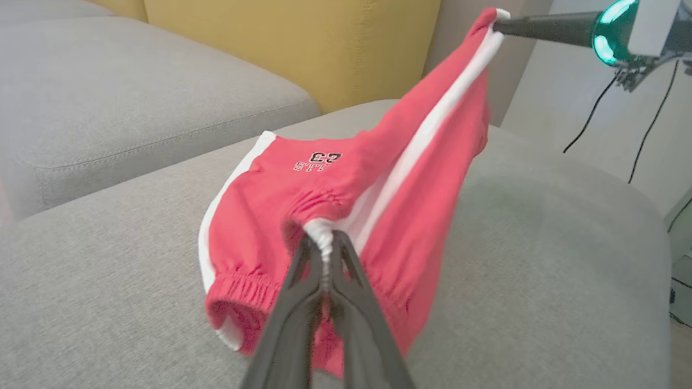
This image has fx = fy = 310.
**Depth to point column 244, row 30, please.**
~846 millimetres

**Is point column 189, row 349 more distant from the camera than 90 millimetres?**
Yep

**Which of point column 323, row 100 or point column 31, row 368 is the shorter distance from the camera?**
Point column 31, row 368

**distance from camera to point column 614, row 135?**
~868 millimetres

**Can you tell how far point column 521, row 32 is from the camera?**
~276 millimetres

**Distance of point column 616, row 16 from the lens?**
~218 millimetres

